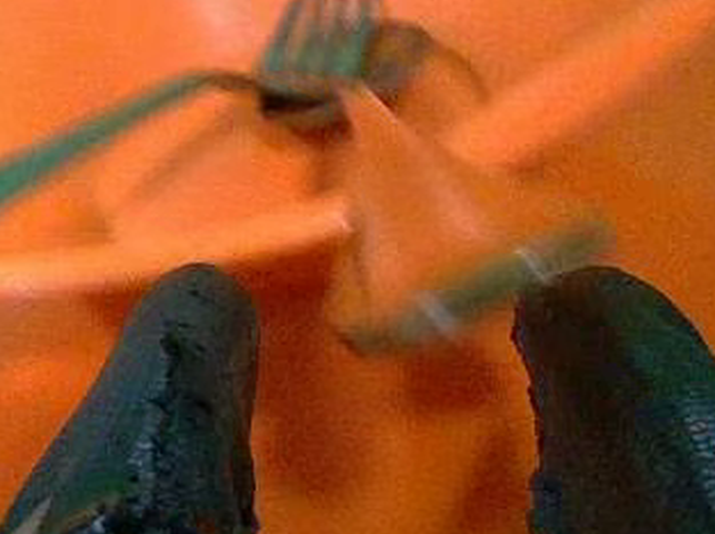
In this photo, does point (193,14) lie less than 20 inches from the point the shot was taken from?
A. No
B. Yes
B

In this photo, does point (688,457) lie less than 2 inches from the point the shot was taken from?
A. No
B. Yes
A

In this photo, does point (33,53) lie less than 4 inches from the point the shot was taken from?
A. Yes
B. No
B

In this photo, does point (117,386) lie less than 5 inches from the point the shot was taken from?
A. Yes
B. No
A

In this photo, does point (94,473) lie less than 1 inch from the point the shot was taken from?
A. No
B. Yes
A

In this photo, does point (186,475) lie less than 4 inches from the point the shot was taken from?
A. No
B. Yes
B

